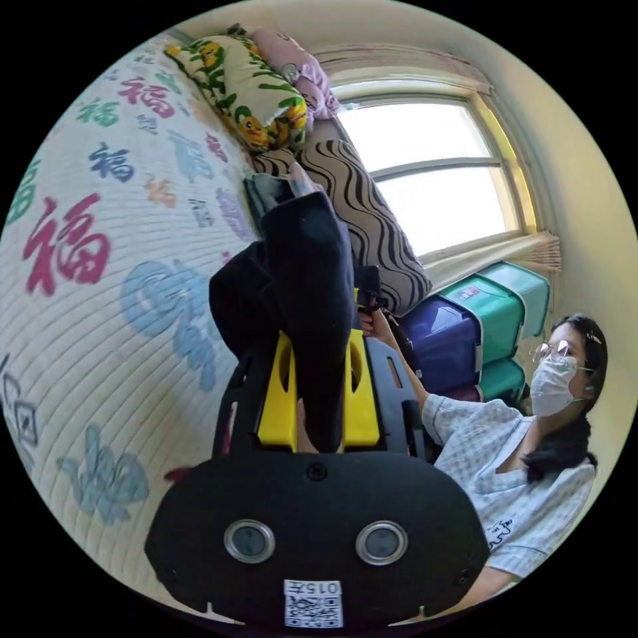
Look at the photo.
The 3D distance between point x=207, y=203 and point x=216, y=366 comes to 32.0 centimeters.
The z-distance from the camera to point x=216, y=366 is 22.7 centimeters.
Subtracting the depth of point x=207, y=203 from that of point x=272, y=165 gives 36.8 centimeters.
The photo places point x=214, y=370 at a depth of 22.2 centimeters.
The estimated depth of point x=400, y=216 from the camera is 118.5 centimeters.
